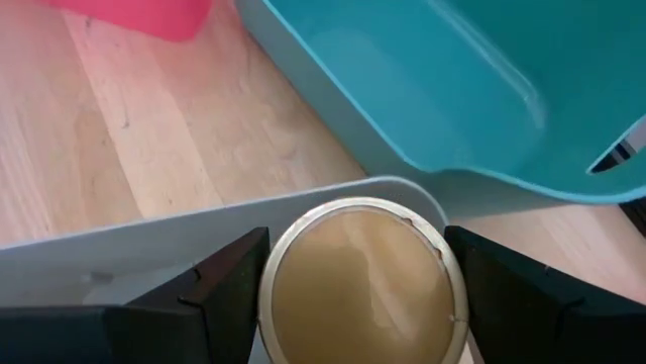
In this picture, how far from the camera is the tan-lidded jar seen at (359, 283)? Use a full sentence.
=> The camera's distance to the tan-lidded jar seen at (359, 283) comes out to 88 mm.
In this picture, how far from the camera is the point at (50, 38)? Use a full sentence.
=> The camera's distance to the point at (50, 38) comes out to 235 mm.
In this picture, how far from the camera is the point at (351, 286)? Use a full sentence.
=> The camera's distance to the point at (351, 286) comes out to 88 mm.
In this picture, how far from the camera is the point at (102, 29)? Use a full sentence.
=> The camera's distance to the point at (102, 29) comes out to 241 mm.
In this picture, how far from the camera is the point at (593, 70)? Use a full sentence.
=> The camera's distance to the point at (593, 70) comes out to 211 mm.
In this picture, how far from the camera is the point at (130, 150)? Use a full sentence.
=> The camera's distance to the point at (130, 150) comes out to 214 mm.
